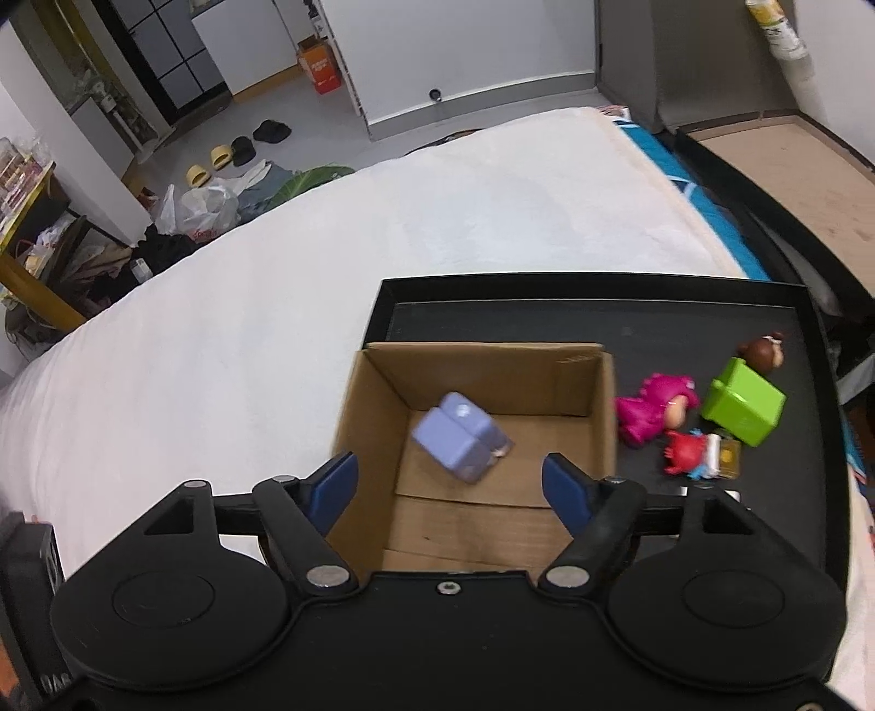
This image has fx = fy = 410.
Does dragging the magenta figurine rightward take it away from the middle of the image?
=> yes
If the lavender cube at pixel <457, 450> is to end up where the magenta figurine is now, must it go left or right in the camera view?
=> right
